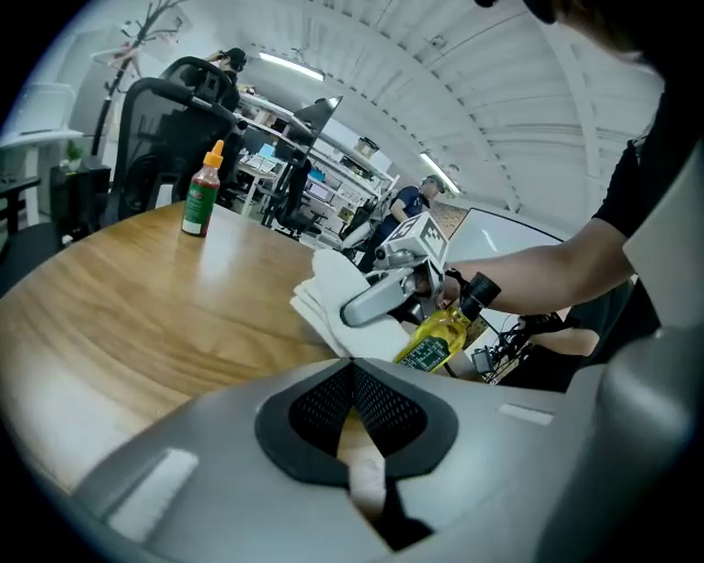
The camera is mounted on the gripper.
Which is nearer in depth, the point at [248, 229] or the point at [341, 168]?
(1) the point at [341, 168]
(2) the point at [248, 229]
(2) the point at [248, 229]
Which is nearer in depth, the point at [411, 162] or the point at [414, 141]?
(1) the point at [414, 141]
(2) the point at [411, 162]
(1) the point at [414, 141]
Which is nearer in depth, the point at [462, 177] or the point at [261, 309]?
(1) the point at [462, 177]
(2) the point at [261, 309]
(2) the point at [261, 309]
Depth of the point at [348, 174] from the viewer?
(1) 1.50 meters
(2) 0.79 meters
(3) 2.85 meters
(3) 2.85 meters
